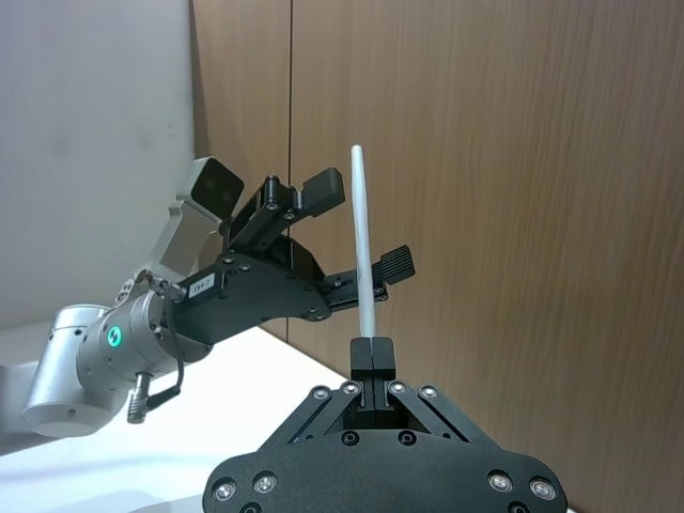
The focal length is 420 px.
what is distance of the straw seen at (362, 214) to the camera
19.2 cm from the camera.
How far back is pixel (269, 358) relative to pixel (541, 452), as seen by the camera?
Something like 26.7 cm.
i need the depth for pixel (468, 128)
Maybe 44.8 cm.
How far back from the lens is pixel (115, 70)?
Pixel (115, 70) sits about 80.0 cm away.
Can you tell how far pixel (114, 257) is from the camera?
Looks like 88.2 cm.
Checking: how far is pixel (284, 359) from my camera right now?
About 70.1 cm.
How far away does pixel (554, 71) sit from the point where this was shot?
Approximately 37.9 cm.
